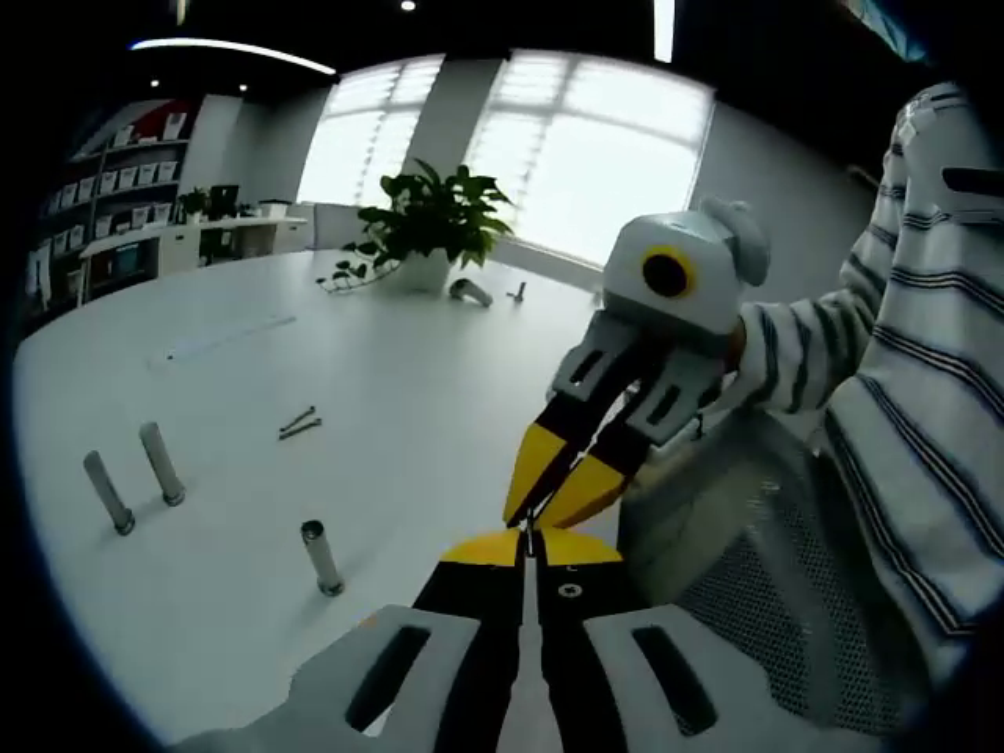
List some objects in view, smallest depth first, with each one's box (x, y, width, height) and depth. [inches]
1. metal cylinder: [301, 521, 43, 75]; 5.9 in
2. green potted plant: [331, 160, 180, 133]; 29.1 in

